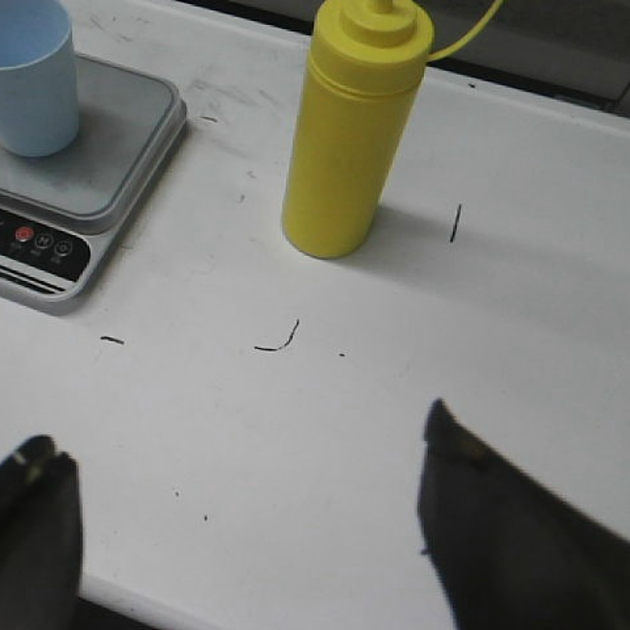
Query: Is the small pale blue plastic cup at [9, 46] within a radius of 70 cm around the gripper fingertips?
(a) Yes (b) No
Result: a
Query: How should the TCP move, along its own three axes, to reach the bottle at [372, 45]?
(a) right by 6.4 cm; up by 7.6 cm; forward by 24.4 cm (b) left by 6.4 cm; down by 7.6 cm; forward by 24.4 cm (c) right by 6.4 cm; down by 7.6 cm; forward by 24.4 cm (d) left by 6.4 cm; up by 7.6 cm; forward by 24.4 cm
Result: a
Query: How far forward along the approach axis does the scale at [24, 229] sit relative to the gripper's fingertips?
(a) 176.2 cm (b) 32.0 cm (c) 99.8 cm (d) 56.5 cm
Result: b
